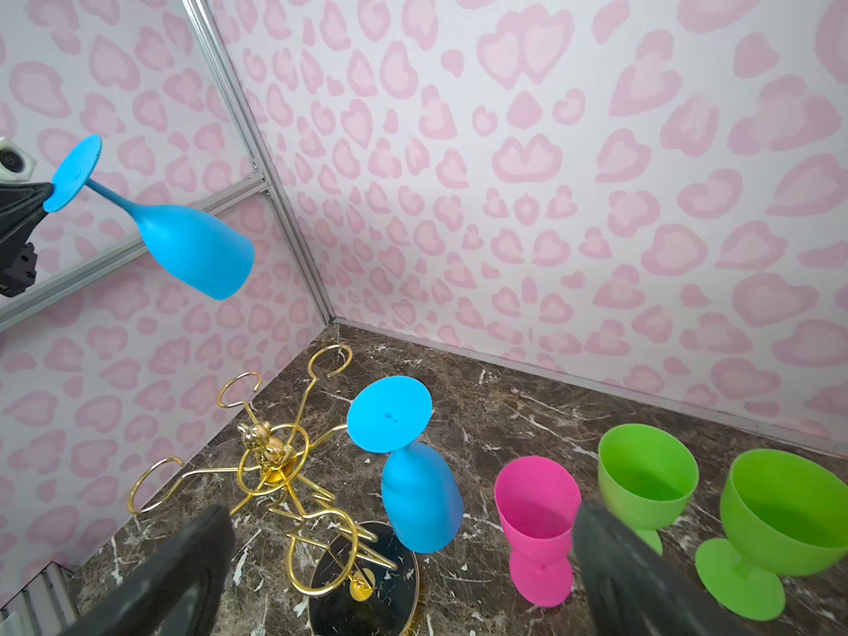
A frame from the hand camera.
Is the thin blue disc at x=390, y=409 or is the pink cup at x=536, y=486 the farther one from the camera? The pink cup is further away.
